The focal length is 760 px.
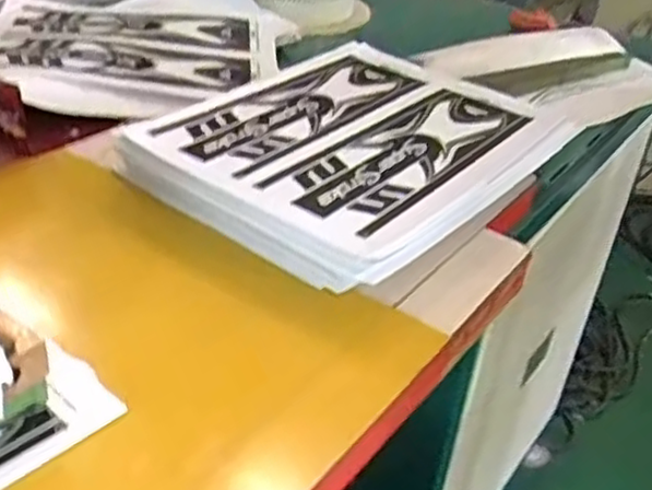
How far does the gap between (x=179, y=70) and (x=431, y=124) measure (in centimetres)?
30.0

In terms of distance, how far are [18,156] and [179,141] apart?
0.553ft

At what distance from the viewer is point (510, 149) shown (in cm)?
61.0

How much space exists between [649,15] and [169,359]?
2.215m

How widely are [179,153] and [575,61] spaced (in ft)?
2.030

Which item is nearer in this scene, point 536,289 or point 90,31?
point 90,31

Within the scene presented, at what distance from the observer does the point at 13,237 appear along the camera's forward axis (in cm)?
53.8

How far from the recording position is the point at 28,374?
384mm

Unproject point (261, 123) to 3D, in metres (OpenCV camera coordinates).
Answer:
(-0.052, -0.098, 0.609)

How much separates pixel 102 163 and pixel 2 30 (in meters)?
0.303

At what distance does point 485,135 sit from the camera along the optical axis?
62.4 centimetres

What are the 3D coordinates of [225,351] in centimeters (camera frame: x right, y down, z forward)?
(-6.2, 6.6, 46.7)

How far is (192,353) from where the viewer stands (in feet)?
1.525

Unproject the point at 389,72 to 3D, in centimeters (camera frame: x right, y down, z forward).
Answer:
(6.1, -16.6, 73.4)

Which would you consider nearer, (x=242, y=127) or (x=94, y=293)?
(x=94, y=293)

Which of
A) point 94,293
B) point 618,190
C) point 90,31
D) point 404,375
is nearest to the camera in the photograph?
point 404,375

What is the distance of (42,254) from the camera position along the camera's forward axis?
0.526 metres

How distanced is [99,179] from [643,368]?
1495 mm

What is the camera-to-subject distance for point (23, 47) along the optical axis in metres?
0.774

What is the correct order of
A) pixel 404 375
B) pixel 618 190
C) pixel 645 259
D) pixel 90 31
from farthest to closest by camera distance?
pixel 645 259 → pixel 618 190 → pixel 90 31 → pixel 404 375

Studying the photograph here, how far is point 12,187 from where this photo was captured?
59.1 centimetres

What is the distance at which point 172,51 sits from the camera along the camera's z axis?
2.704 feet
